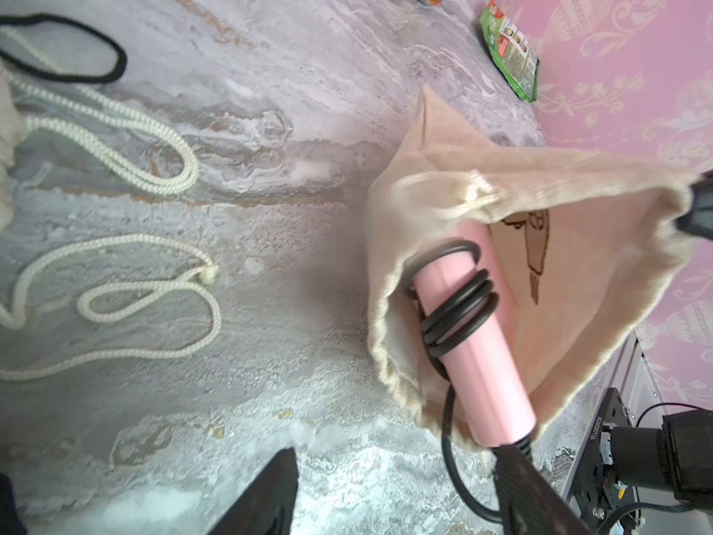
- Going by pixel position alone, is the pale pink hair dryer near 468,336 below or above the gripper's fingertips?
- Above.
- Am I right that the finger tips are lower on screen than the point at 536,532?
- No.
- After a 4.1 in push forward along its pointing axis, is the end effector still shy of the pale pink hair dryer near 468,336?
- No.
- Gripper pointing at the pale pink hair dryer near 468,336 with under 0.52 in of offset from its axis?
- No.
